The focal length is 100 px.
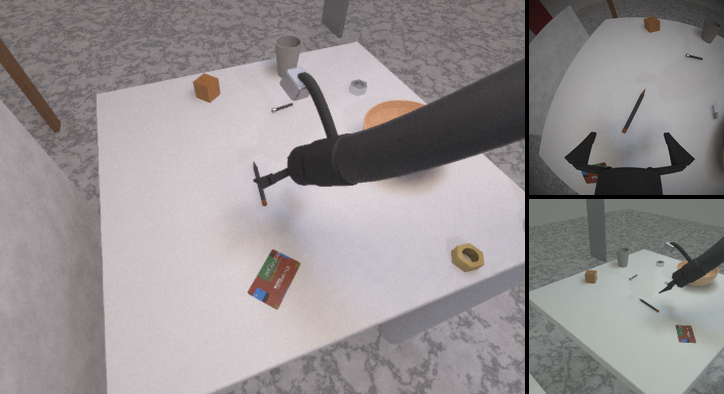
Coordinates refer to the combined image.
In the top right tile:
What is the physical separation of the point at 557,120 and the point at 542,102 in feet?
0.94

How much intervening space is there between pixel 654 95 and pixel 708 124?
0.519 ft

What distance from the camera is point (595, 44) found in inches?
13.52

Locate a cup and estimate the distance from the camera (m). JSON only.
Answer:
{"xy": [710, 30], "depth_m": 0.188}

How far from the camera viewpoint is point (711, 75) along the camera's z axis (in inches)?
8.12

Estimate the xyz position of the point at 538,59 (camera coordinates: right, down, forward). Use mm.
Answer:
(-442, -189, 324)

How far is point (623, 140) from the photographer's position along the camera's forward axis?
8.13 inches

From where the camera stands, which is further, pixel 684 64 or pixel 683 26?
pixel 683 26

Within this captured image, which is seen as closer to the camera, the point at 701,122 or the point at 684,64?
the point at 701,122

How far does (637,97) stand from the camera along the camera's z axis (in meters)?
0.23

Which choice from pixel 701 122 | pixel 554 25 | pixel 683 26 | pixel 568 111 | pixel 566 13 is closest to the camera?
pixel 701 122

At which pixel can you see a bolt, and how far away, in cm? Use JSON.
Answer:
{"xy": [693, 56], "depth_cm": 22.9}

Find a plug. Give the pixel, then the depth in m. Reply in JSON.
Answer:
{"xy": [715, 111], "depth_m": 0.165}

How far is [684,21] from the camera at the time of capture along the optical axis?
140.5cm

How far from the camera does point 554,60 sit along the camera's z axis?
419mm

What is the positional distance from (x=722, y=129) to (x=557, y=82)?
0.76m

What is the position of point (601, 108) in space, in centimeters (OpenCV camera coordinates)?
(-6.5, 2.8, 24.4)

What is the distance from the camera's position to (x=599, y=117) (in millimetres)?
238

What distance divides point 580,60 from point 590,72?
0.09 metres

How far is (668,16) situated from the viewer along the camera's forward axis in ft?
5.08

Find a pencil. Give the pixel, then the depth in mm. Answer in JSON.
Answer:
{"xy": [633, 112], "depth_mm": 215}

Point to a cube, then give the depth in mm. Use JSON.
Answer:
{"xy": [652, 24], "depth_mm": 271}
